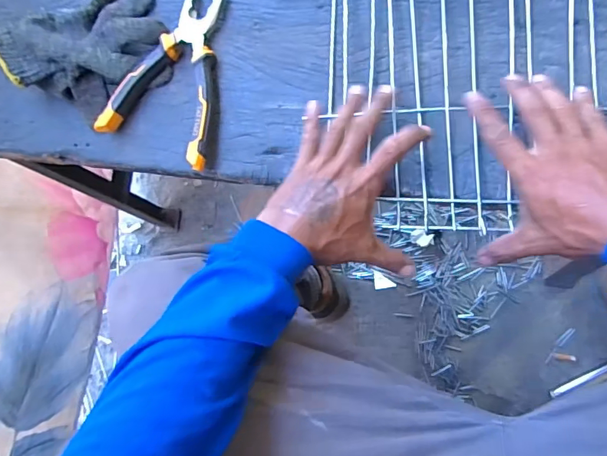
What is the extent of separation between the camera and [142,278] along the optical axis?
403 millimetres

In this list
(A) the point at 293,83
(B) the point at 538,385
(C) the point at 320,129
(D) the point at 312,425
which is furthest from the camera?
(B) the point at 538,385

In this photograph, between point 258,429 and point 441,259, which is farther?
point 441,259

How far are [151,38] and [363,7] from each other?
232 millimetres

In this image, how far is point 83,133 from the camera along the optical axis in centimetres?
54.1

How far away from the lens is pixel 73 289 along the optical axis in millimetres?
815

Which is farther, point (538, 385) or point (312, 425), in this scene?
point (538, 385)

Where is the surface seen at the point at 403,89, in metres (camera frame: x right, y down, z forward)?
(0.101, -0.138, 0.452)

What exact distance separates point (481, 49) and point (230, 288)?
0.332m

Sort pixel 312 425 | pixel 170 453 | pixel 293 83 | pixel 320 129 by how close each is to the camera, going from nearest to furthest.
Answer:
pixel 170 453
pixel 312 425
pixel 320 129
pixel 293 83

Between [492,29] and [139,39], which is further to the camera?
[139,39]

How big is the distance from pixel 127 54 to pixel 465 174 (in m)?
0.386

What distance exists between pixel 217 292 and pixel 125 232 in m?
0.725

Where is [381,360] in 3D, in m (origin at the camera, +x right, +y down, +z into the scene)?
(0.144, 0.243, 0.817)

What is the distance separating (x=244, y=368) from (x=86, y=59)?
37.6 centimetres

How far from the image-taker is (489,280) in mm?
780

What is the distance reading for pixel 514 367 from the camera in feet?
2.463

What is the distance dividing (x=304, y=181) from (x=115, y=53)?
0.280m

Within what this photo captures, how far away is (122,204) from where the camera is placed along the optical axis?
0.825 m

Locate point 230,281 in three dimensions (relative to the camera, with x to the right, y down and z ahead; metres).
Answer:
(-0.053, 0.040, 0.341)

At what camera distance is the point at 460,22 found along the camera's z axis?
0.450 m

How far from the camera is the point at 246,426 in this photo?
37.3 cm

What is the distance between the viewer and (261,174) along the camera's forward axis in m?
0.482
